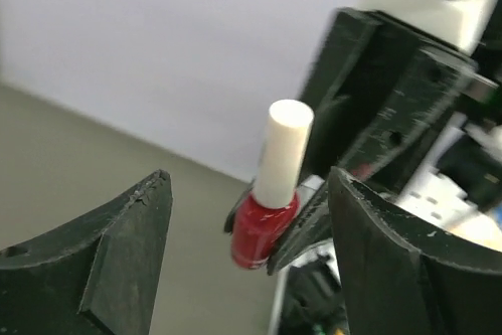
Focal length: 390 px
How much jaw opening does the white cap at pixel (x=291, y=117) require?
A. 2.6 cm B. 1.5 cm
B.
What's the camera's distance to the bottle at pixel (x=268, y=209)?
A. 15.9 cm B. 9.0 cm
A.
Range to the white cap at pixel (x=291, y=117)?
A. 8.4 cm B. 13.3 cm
B.
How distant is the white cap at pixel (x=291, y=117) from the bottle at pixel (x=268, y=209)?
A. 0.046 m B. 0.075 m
A.
